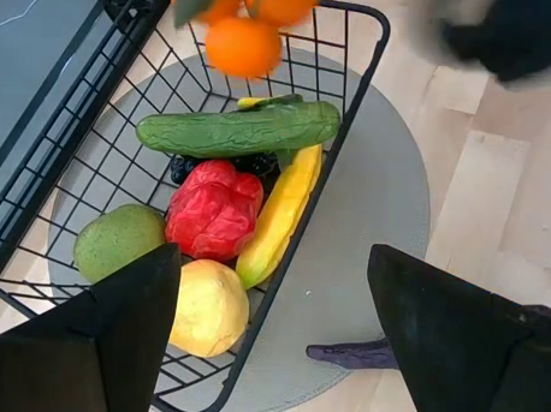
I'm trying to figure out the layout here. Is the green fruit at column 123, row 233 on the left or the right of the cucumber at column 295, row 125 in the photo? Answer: Left.
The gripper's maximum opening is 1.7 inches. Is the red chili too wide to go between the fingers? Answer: Yes.
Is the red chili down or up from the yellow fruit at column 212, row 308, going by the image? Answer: Up.
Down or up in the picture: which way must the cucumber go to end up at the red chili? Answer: Down.
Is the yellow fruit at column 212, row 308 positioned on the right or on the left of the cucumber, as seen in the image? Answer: Left.
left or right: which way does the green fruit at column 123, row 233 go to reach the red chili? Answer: Right.
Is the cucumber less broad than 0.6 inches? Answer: No.
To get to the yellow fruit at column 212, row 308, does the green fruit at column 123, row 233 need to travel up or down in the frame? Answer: Down.
